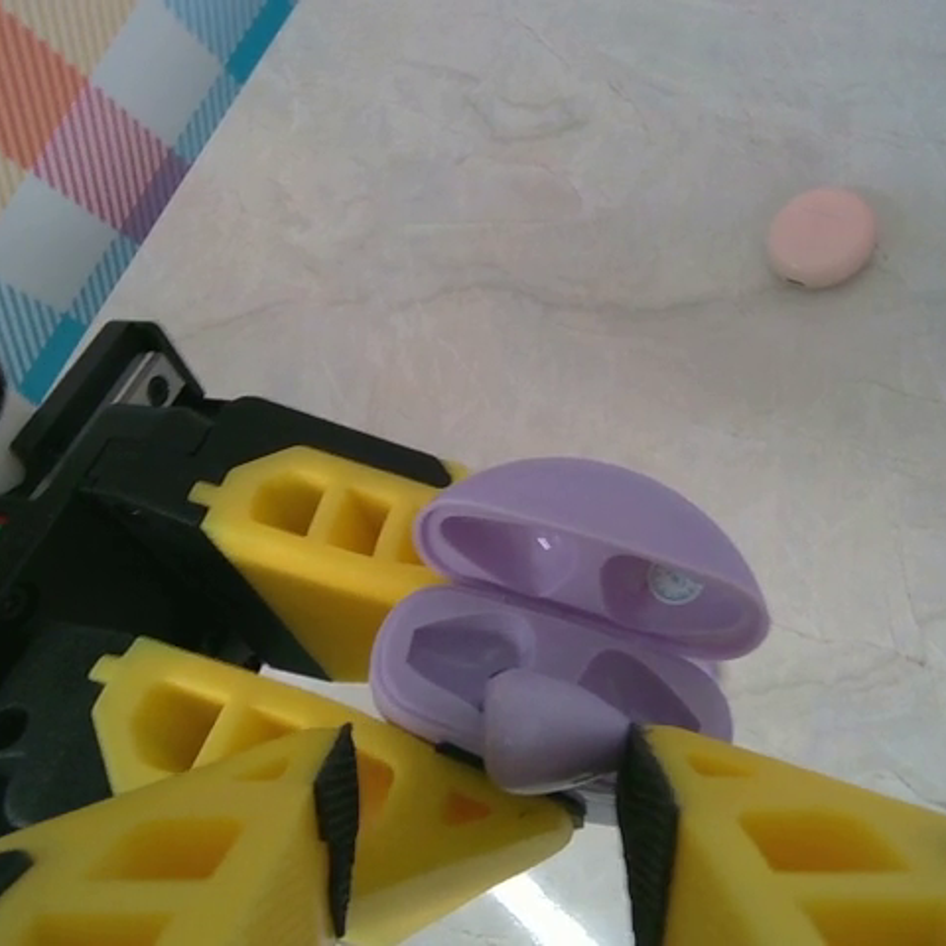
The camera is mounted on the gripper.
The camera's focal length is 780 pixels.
- Which side of the lilac earbud at (546, 728), right or left from the camera's view, is farther from the pink disc for a hand to reach in?
- Left
- Imagine a barrier running down the left edge of the frame. Which would be nearer to it sideways, the lilac earbud at (546, 728) or the pink disc?
- The lilac earbud
- Which would a lidar pulse from the camera bounce back from later: the lilac earbud at (546, 728) or the pink disc?
- The pink disc
- Suppose a radar at the camera lens pinged once. Would the echo off the lilac earbud at (546, 728) arrive after the echo off the pink disc?
- No
- If pixel rows were numbered from the bottom of the photo upward, which of the pink disc or the lilac earbud at (546, 728) would sit on a higher-numbered row?
- The pink disc
